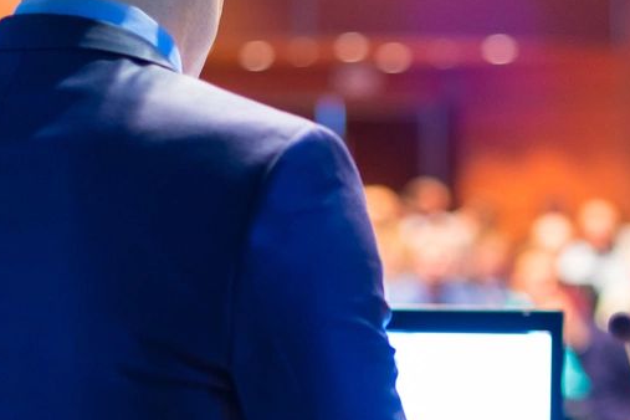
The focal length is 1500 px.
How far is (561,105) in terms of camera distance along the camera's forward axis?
12488 millimetres

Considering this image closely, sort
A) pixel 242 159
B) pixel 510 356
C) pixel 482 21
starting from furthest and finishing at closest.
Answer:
pixel 482 21
pixel 510 356
pixel 242 159

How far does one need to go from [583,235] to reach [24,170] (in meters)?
10.1

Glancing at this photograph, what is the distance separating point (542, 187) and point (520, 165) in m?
0.30

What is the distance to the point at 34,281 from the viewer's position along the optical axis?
1158 mm

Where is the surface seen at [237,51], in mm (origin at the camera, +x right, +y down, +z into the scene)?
(-551, -1147, 10973)

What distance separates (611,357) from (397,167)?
7.45 m

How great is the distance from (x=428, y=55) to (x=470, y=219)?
2814 millimetres

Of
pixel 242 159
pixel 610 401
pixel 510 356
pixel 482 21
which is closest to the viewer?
pixel 242 159

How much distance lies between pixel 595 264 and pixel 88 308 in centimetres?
833

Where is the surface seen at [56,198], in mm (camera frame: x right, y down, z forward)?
(-195, -9, 1160)

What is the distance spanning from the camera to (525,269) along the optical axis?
685 centimetres

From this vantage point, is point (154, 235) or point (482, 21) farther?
point (482, 21)

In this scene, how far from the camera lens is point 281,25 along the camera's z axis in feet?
35.7

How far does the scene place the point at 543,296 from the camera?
6291 mm

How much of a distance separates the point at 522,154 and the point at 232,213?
12.0m

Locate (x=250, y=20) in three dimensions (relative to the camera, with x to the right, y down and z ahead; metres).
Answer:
(-0.45, -1.35, 10.80)

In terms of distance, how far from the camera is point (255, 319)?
112 cm

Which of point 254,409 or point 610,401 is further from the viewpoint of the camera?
point 610,401

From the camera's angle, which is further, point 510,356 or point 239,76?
point 239,76

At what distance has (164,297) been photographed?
1131 millimetres

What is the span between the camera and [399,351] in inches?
89.4

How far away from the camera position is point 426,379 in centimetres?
227
